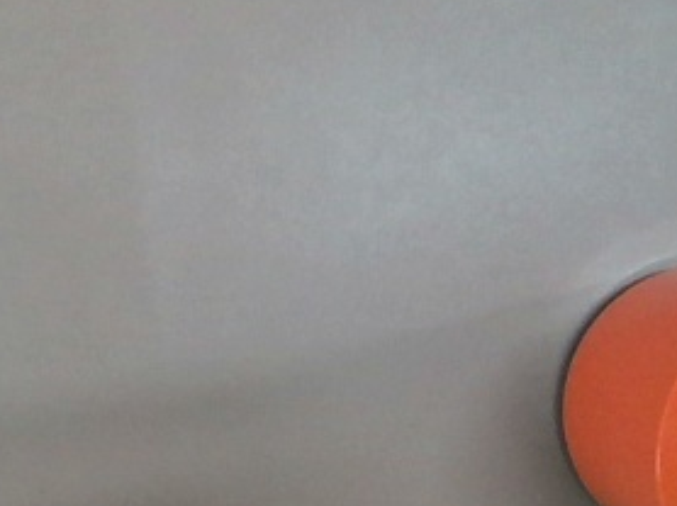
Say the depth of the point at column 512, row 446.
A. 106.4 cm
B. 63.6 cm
B
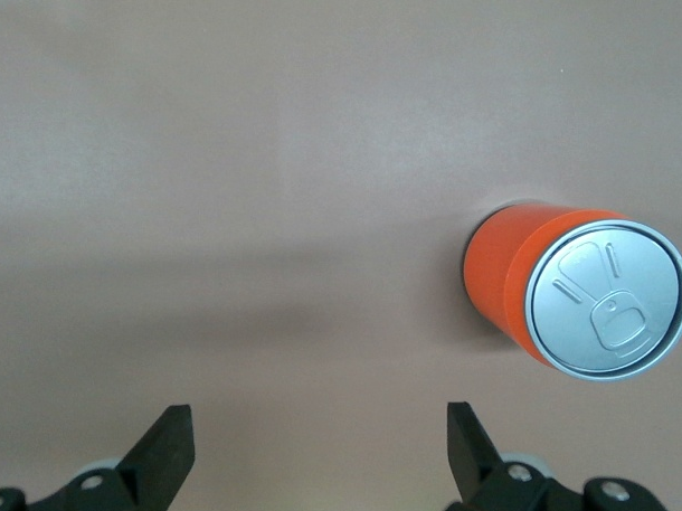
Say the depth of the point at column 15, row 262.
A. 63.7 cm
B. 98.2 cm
A
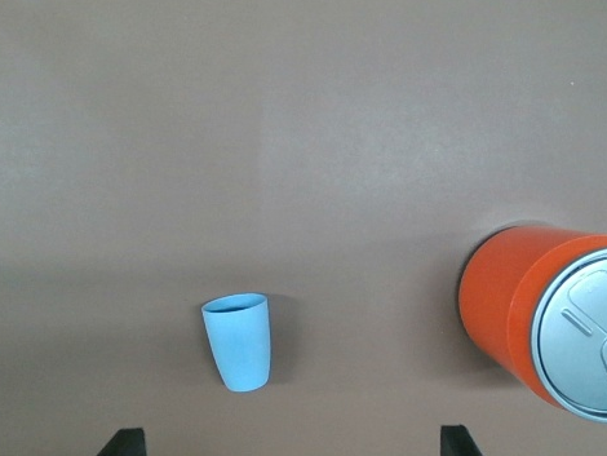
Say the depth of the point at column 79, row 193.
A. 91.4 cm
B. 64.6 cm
B
